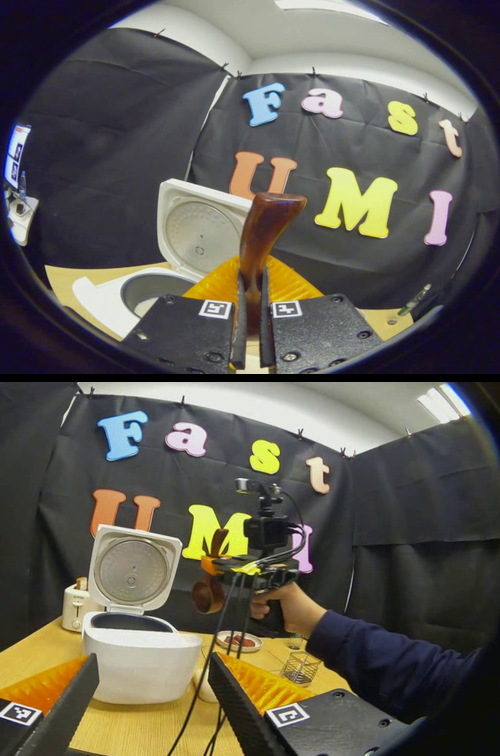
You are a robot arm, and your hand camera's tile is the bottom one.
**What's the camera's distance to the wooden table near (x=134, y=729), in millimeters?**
approximately 283 millimeters

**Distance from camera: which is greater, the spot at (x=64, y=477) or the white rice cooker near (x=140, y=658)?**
the spot at (x=64, y=477)

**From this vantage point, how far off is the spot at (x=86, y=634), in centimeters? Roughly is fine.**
approximately 29 centimeters

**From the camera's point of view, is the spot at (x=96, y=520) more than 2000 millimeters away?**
no

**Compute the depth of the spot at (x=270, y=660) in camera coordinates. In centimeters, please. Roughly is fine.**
approximately 82 centimeters

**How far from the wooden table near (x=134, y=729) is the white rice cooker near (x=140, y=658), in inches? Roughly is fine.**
approximately 6 inches

